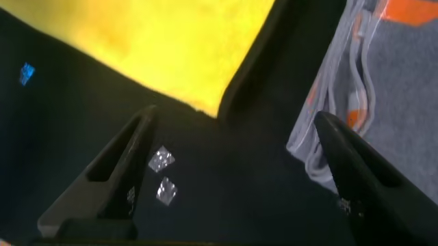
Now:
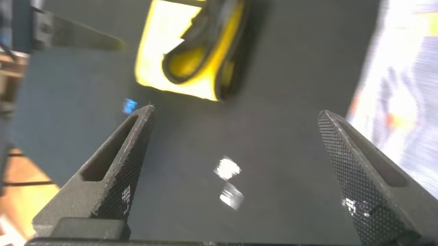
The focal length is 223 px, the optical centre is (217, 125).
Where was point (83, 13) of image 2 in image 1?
out of view
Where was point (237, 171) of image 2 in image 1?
[171, 161]
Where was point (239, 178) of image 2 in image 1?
[174, 169]
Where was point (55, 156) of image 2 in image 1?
out of view
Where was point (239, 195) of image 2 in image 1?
[173, 188]
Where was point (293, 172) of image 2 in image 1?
[236, 164]
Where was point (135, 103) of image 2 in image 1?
[35, 70]
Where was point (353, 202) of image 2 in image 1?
on the gripper
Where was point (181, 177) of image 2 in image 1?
hidden
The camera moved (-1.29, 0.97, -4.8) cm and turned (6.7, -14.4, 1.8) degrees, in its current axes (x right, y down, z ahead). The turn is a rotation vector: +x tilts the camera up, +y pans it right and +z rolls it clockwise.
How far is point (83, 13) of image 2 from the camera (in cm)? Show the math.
Same point in image 1: out of view, so can't triangulate
Depth by eye ≈ 44.2 cm
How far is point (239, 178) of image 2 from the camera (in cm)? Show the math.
Same point in image 1: (174, 169)
Lens distortion: small
With the camera's turn undone = (174, 169) rotated by (-6.7, 14.4, -1.8) degrees = (232, 197)
Parallax in y = 197 − 178 = 19 px
Pixels from centre = 197 − 125 = 72 px
Depth = (focal length × move down − pixels from centre × move ahead) / parallax = (223 × 0.97 − 72 × (-4.8)) / 19 = (216.31 − (-345.6)) / 19 = 561.91 / 19 = 29.6 cm
